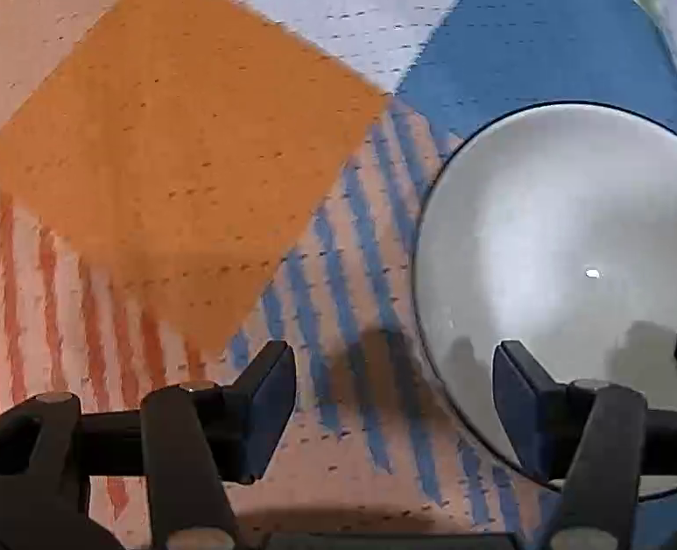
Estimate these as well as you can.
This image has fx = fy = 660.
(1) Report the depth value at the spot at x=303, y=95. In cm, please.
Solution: 24.4 cm
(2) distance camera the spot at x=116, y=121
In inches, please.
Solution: 9.2 in
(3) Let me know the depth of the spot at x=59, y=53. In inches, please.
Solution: 9.4 in
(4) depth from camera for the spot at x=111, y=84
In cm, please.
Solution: 23.7 cm
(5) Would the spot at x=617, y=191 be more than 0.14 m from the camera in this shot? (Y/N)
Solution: Y
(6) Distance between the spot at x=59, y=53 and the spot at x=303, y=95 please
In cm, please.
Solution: 10.4 cm
